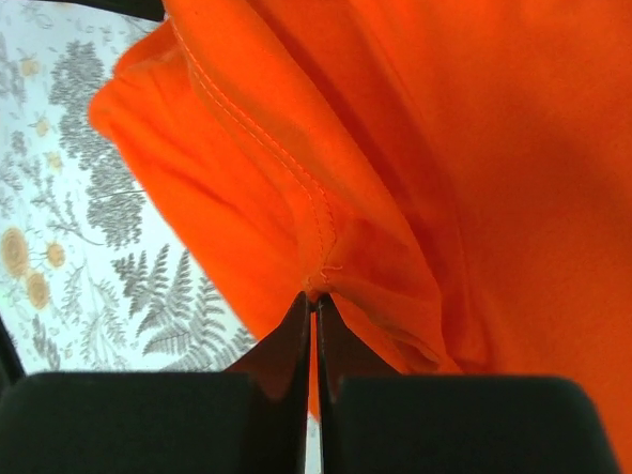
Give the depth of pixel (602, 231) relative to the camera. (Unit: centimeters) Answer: 14.6
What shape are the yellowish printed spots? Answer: Roughly round or oval
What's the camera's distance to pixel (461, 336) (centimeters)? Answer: 16.6
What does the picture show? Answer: A dark gripper is pinching a bright orange piece of fabric that lies over a white surface with a leafy print.
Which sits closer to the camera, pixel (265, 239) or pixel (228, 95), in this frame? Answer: pixel (228, 95)
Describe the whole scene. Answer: A bright orange, stitched piece of fabric lies folded over a white surface printed with gray plants and tan spots. Two dark gripper fingers reach in from the bottom and meet at a fold in the fabric. Dark areas also show at the top and left edges.
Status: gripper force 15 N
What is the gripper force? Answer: The gripper force is 15 N.
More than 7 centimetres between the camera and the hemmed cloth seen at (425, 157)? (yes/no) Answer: Yes
